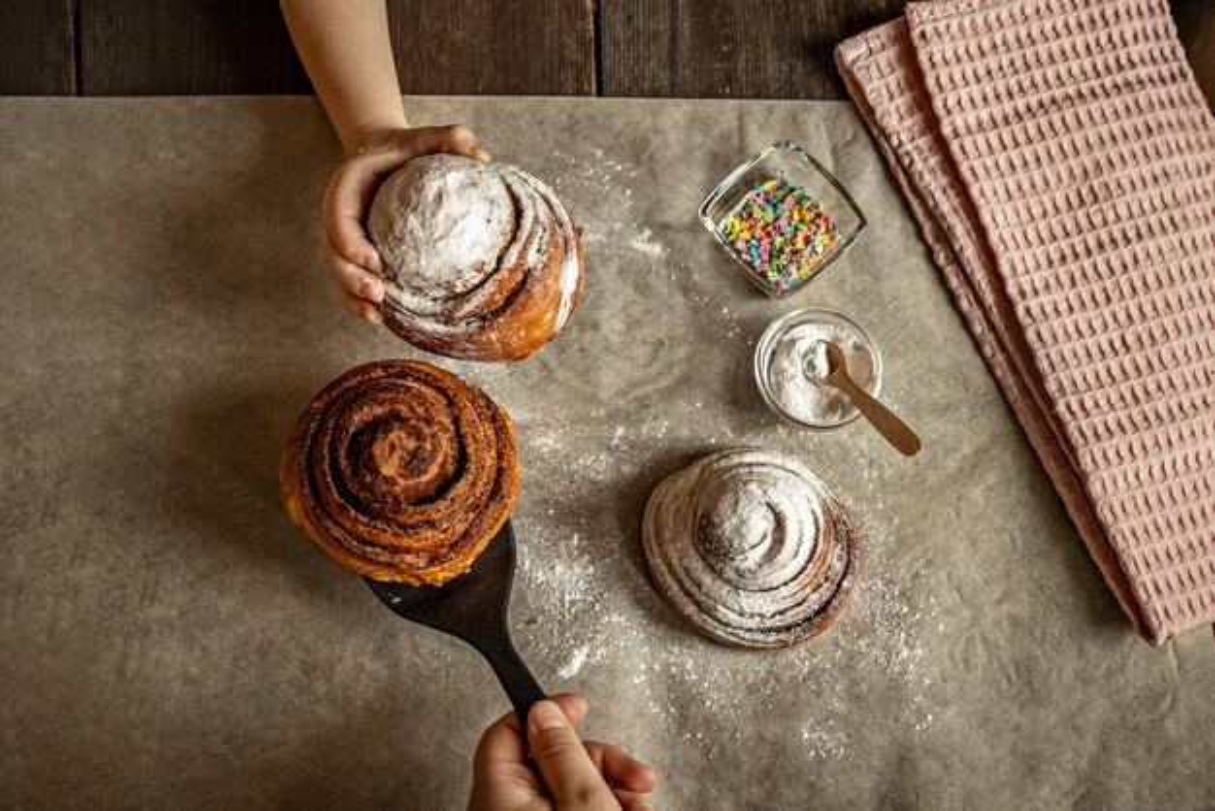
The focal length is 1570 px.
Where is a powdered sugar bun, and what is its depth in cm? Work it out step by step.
Pixel: (750, 548)
Opposite edges: (651, 495), (843, 598)
Size in pixels = sqrt((843 - 651)^2 + (598 - 495)^2) = 218 px
Actual size: about 11.1 cm
Depth = focal length * actual size / size in pixels = 1570 * 11.1 / 218 = 79.9 cm
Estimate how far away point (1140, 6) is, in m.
0.879
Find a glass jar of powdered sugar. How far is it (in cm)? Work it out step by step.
Pixel: (808, 367)
Opposite edges: (759, 392), (872, 340)
Size in pixels = sqrt((872 - 759)^2 + (392 - 340)^2) = 124 px
Actual size: about 6.7 cm
Depth = focal length * actual size / size in pixels = 1570 * 6.7 / 124 = 84.8 cm
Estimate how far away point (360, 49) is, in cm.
83.2
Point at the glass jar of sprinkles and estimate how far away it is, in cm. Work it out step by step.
Pixel: (783, 220)
Opposite edges: (701, 204), (860, 233)
Size in pixels = sqrt((860 - 701)^2 + (233 - 204)^2) = 162 px
Actual size: about 8.8 cm
Depth = focal length * actual size / size in pixels = 1570 * 8.8 / 162 = 85.3 cm
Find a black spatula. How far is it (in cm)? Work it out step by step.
Pixel: (474, 616)
Opposite edges: (445, 583), (542, 697)
Size in pixels = sqrt((542 - 445)^2 + (697 - 583)^2) = 150 px
Actual size: about 7.6 cm
Depth = focal length * actual size / size in pixels = 1570 * 7.6 / 150 = 79.5 cm
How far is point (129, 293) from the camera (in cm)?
85.1
